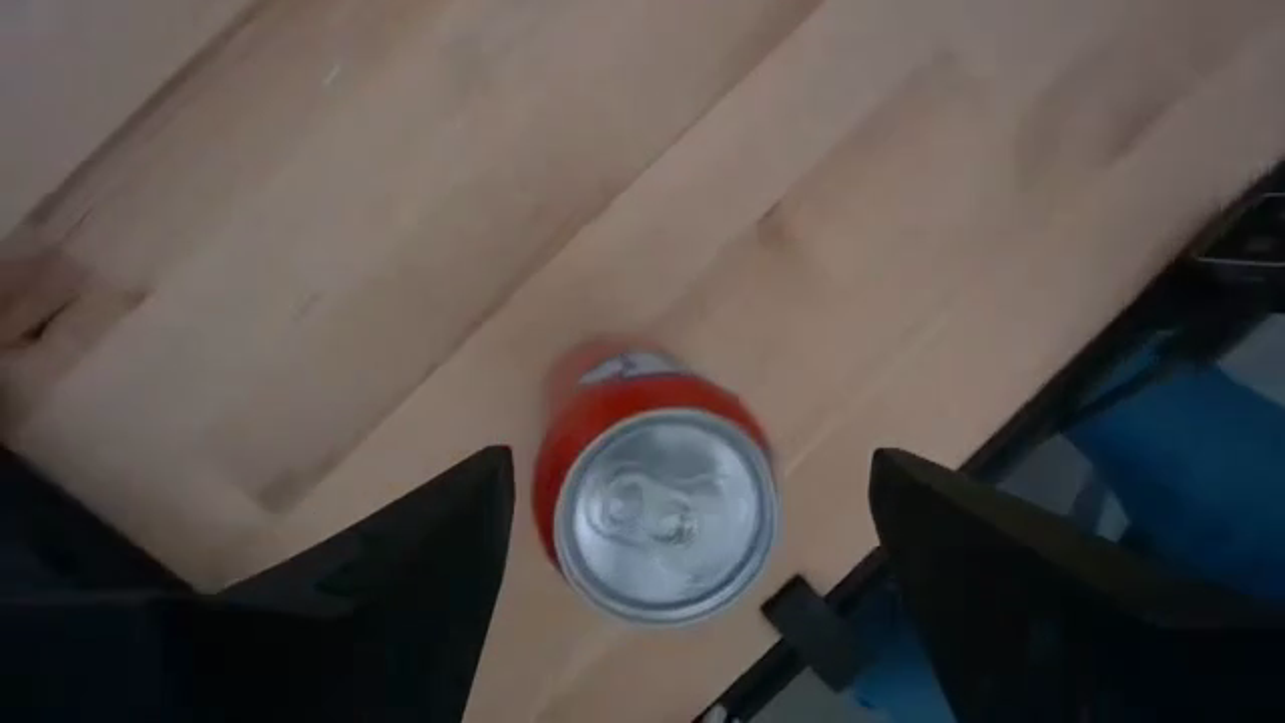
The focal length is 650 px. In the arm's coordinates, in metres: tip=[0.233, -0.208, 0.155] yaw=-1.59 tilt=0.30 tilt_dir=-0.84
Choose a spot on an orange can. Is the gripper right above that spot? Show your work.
Orange can: at (659, 507)
Where the gripper would land: (644, 418)
Offset right in the picture ~ 0.003 m
Offset up in the picture ~ -0.022 m
Picture right, in the arm's axes = (cos(yaw), sin(yaw)) = (cos(-1.59), sin(-1.59)) = (-0.019, -1.000)
Picture up, in the arm's axes = (-sin(yaw), cos(yaw)) = (1.000, -0.019)
Move = offset right * picture right + offset up * picture up = 0.003 * (-0.019, -1.000) + (-0.022) * (1.000, -0.019) = (-0.022, -0.003) m
Goal = tip + move = (0.233, -0.208) + (-0.022, -0.003) = (0.211, -0.211) m
Distance to move = sqrt((-0.022)**2 + (-0.003)**2) = 0.022 m
Lined up (within 0.02 m)? 0.022 >= 0.02, so no
